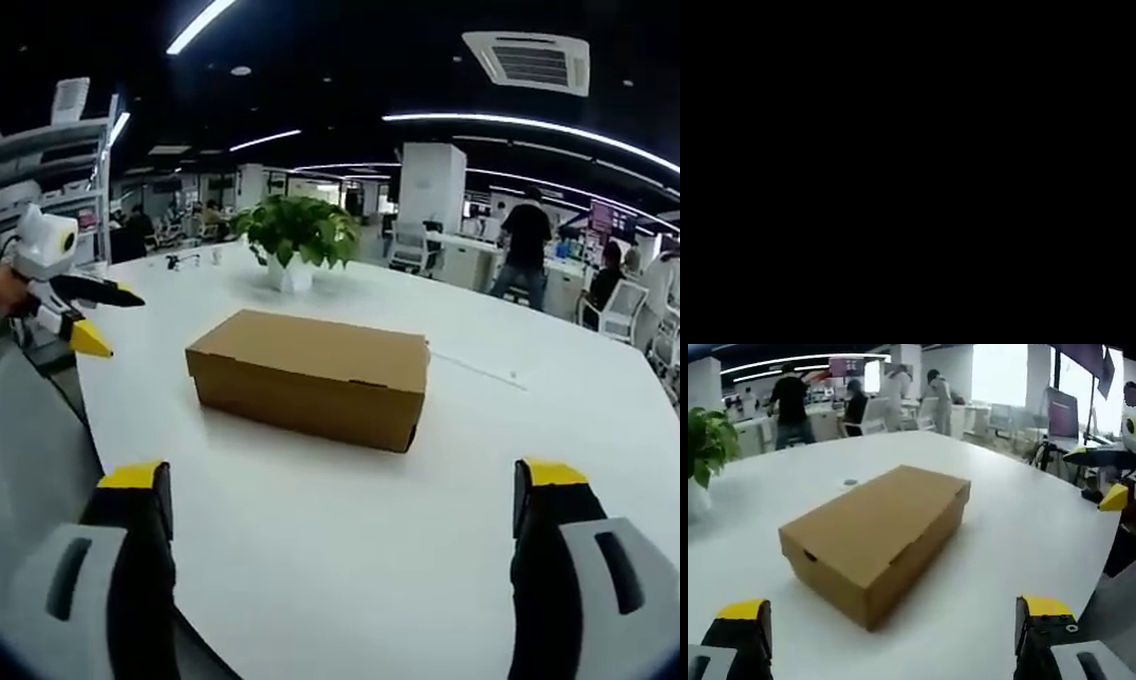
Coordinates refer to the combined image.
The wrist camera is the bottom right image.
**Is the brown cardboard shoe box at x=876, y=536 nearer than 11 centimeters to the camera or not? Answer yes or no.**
No.

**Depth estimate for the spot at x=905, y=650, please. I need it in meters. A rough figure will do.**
The estimated depth of the spot at x=905, y=650 from the camera is 0.22 meters.

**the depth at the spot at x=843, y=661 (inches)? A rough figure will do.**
Looking through the camera, the spot at x=843, y=661 is about 8 inches away.

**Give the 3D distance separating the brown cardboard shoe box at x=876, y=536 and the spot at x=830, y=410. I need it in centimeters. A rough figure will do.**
The segment joining the brown cardboard shoe box at x=876, y=536 and the spot at x=830, y=410 has a length of 316 centimeters.

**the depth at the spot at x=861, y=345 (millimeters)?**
Along the camera's viewing axis, the spot at x=861, y=345 is 5150 millimeters out.

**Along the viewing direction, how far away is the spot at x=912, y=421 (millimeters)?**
Seen from the camera, the spot at x=912, y=421 lies at a depth of 3337 millimeters.

